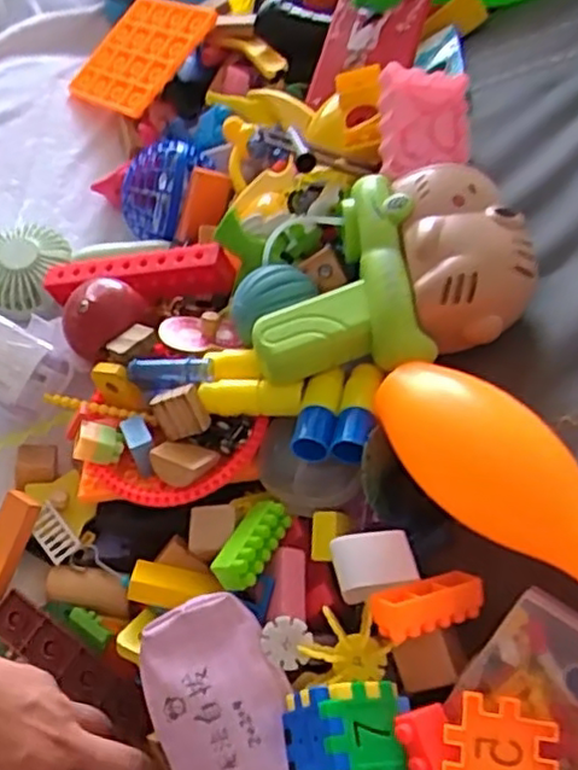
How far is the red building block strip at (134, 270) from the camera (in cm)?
56.9
